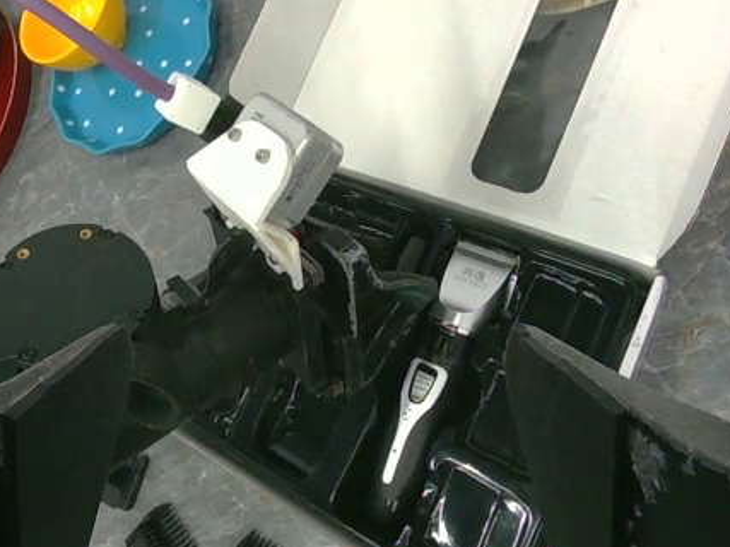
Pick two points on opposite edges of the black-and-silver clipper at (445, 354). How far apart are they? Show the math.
Physical size ≈ 17.3 cm
Edges: (375, 518), (491, 250)
Apparent size = √((491 − 375)² + (518 − 250)²) = 292 px
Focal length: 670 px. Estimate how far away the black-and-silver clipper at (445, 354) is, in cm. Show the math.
Distance = focal length × physical size ÷ apparent size = 670 × 17.3 ÷ 292 = 39.7 cm
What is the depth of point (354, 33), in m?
0.47
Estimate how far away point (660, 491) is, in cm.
8.1
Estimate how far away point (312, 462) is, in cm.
41.1
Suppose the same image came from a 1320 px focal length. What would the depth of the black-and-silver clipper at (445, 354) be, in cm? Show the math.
Distance = focal length × physical size ÷ apparent size = 1320 × 17.3 ÷ 292 = 78.2 cm
